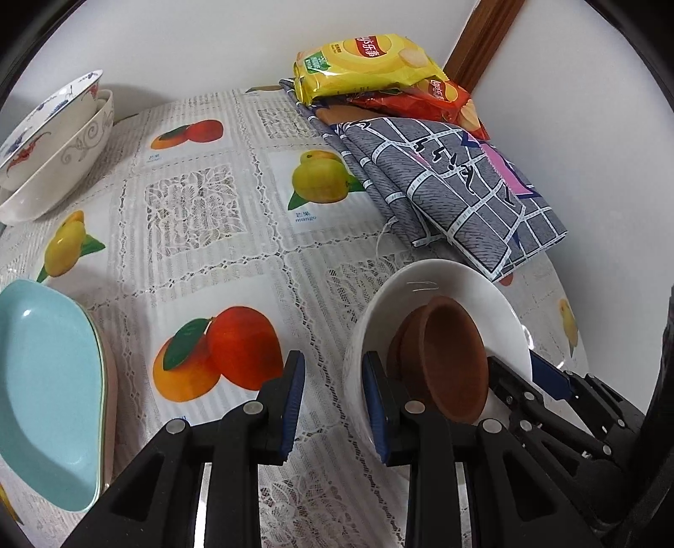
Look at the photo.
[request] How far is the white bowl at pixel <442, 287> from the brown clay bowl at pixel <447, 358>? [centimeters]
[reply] 4.2
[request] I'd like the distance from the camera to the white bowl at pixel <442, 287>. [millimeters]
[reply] 143
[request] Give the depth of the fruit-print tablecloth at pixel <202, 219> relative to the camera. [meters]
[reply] 0.173
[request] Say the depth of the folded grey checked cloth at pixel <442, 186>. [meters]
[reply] 0.171
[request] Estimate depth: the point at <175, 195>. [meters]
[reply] 0.176
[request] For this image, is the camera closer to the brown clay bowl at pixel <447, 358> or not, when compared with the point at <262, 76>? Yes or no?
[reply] Yes
